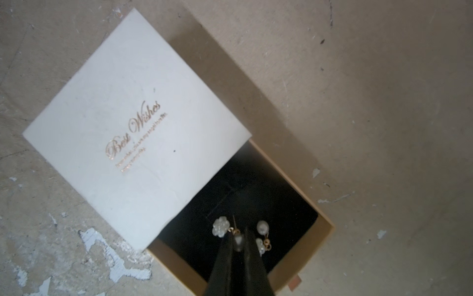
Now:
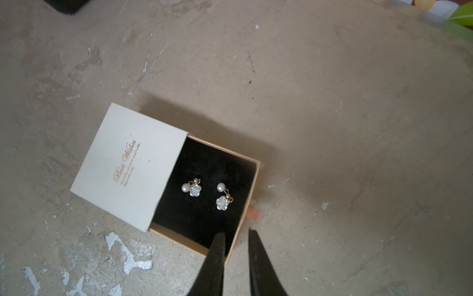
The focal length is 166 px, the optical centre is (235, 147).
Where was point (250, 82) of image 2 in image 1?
[322, 42]
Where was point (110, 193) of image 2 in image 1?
[89, 191]
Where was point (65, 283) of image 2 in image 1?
[22, 284]
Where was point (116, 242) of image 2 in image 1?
[98, 241]
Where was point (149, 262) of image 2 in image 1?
[147, 271]
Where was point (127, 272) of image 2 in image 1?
[115, 280]
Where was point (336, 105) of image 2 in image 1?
[431, 108]
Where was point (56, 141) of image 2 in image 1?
out of view
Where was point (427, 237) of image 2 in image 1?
out of view
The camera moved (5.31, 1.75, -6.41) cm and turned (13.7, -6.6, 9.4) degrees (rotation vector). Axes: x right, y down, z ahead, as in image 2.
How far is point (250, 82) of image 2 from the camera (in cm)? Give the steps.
Same point in image 1: (322, 42)
Lens distortion: small, but non-square pixels can throw off triangulation
Depth by eye ≈ 19.8 cm
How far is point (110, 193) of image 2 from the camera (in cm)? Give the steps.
Same point in image 1: (89, 191)
Lens distortion: small
Corrected for the turn = (89, 191) rotated by (-13.7, 6.6, -9.4) degrees = (118, 254)
Shift in y = 254 - 193 = 61 px
Pixels from centre = 254 - 147 = 107 px
Depth = (focal length · move down - pixels from centre · move ahead) / shift = (166 · 1.75 - 107 · (-6.41)) / 61 = (290.5 - (-685.87)) / 61 = 976.37 / 61 = 16.0 cm
